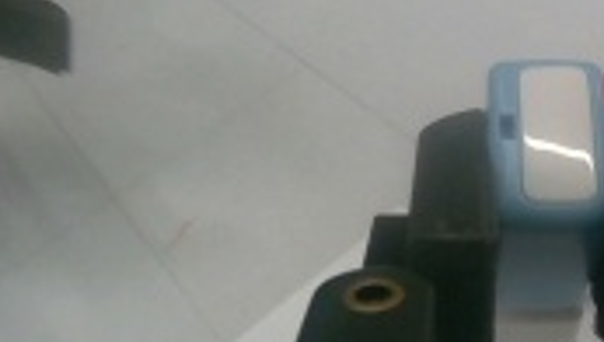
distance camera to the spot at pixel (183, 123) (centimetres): 32.9
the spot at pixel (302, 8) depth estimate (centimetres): 35.8
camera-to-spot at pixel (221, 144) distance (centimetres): 31.0
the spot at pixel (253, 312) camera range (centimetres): 24.8
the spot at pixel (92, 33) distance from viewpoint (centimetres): 40.9
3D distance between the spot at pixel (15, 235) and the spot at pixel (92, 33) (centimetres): 13.0
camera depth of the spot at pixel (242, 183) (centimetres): 29.1
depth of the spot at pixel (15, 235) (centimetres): 31.8
